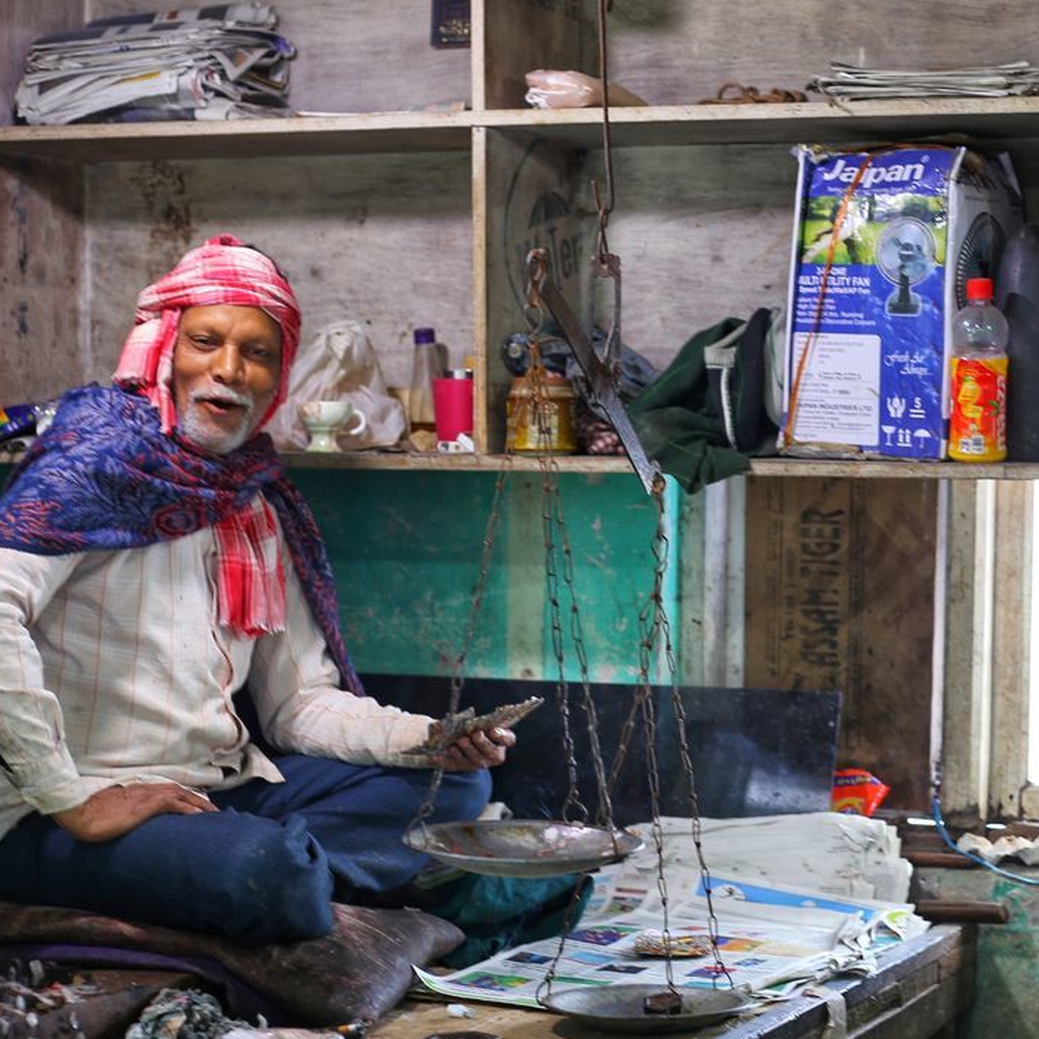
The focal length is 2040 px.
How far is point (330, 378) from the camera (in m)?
4.109
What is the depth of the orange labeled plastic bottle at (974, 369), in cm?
357.4
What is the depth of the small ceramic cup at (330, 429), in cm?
396.9
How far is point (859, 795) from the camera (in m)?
4.152
